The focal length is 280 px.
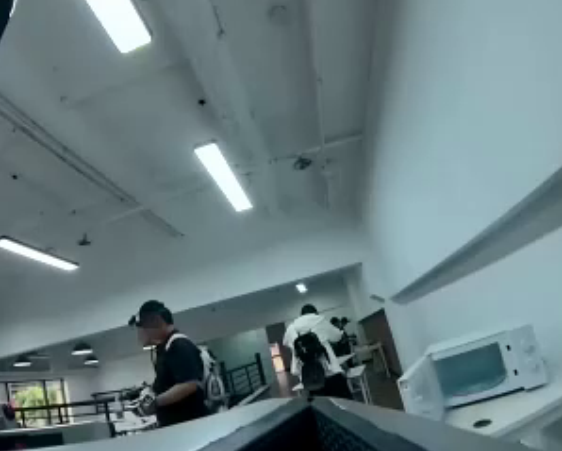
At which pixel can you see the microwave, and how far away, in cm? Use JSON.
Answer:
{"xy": [487, 365], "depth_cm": 94.1}

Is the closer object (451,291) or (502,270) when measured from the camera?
(502,270)

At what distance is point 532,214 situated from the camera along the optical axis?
39.74 inches

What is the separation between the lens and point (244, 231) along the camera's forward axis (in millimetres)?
4547

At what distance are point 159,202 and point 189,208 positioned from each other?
17.77 inches

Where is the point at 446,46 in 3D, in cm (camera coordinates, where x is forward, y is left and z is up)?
(113.1, -76.4, 89.0)

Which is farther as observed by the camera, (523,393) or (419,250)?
(419,250)

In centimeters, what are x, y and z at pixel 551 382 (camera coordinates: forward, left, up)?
(69.6, -102.3, -58.1)

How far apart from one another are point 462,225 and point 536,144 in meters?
0.737

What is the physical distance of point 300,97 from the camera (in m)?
2.634

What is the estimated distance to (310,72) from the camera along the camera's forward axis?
2373 millimetres

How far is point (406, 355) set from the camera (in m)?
3.528

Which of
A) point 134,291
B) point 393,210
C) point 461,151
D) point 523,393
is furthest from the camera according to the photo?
point 134,291

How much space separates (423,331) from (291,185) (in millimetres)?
2616

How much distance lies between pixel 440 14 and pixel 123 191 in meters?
3.582

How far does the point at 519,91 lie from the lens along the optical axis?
78.8 cm

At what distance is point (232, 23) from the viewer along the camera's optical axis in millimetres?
1891

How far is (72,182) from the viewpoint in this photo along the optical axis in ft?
10.263
